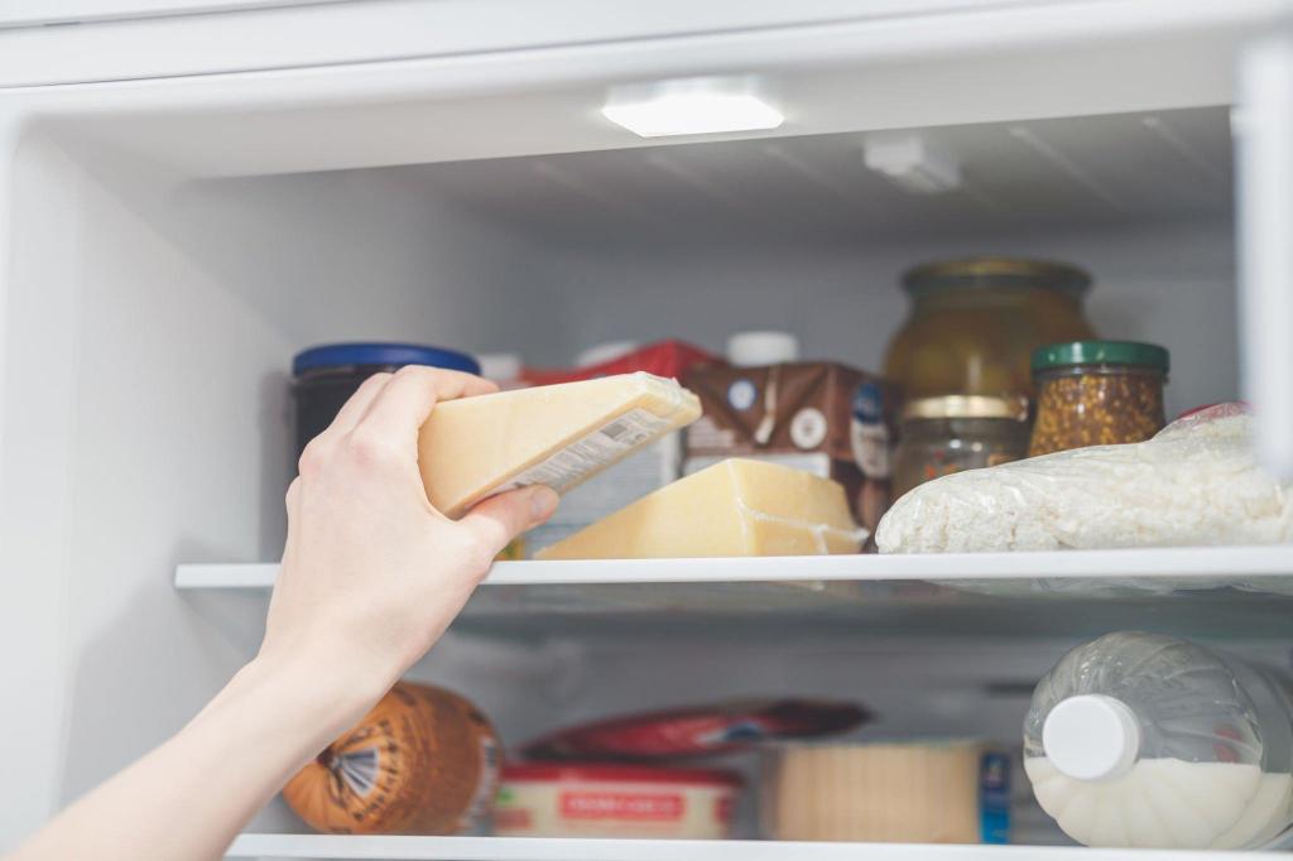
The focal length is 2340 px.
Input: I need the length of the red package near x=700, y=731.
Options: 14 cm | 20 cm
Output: 20 cm
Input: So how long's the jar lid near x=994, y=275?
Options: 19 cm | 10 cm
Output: 10 cm
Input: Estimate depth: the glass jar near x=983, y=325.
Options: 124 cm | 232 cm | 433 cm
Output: 124 cm
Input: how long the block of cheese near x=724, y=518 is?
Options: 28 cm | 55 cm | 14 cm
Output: 14 cm
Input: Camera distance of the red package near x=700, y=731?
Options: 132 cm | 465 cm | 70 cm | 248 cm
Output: 132 cm
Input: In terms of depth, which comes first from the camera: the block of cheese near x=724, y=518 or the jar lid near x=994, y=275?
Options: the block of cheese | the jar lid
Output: the block of cheese
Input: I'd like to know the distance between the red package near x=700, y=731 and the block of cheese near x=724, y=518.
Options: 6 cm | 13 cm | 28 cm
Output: 28 cm
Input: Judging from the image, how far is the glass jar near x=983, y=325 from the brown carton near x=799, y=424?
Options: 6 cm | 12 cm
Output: 12 cm
